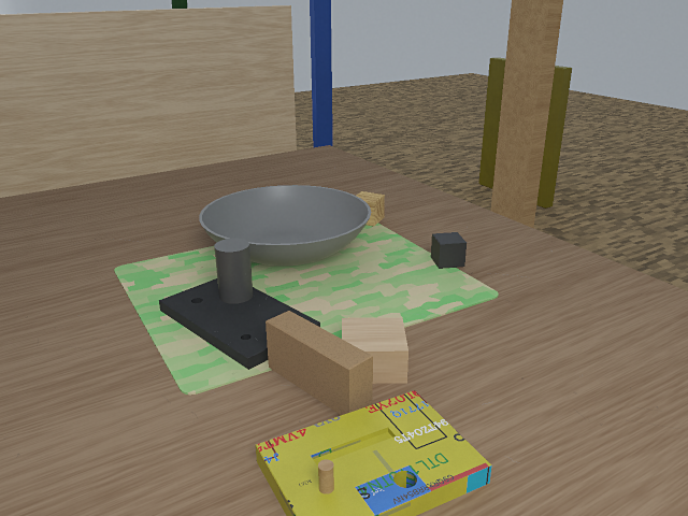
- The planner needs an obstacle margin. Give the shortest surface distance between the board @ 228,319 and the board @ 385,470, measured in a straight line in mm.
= 92
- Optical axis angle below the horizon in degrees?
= 25
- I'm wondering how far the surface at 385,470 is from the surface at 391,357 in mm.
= 102
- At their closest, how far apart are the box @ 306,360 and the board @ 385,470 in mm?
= 5
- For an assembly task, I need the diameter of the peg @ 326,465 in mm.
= 8
